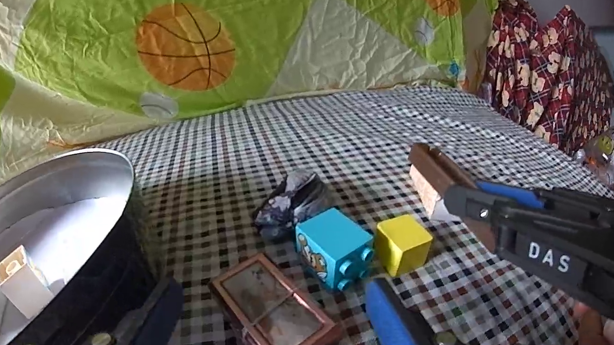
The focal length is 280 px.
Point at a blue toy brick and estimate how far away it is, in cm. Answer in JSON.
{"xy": [333, 246], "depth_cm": 15.6}
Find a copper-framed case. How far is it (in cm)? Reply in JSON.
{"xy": [282, 324], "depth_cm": 13.4}
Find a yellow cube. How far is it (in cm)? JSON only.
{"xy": [401, 240], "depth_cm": 16.1}
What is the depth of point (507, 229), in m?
0.08
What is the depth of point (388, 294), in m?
0.10
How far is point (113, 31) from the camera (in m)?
0.32
